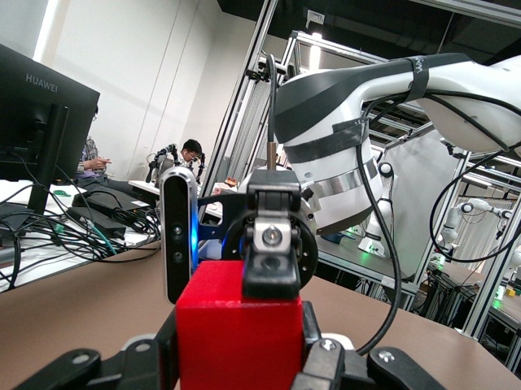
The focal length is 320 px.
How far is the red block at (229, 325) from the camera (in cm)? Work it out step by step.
True size ≈ 4.8 cm
Opposite edges: (177, 325), (301, 325)
Size in pixels = 301 - 177 = 124 px
Distance from the camera = focal length · true size / size in pixels = 320 · 4.8 / 124 = 12.4 cm
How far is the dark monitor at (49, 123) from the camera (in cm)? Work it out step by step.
True size ≈ 32.1 cm
Opposite edges: (49, 68), (49, 184)
Size in pixels = 184 - 68 = 116 px
Distance from the camera = focal length · true size / size in pixels = 320 · 32.1 / 116 = 88.6 cm
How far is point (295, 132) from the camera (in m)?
0.378
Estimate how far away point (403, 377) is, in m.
0.095
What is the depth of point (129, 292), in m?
0.691
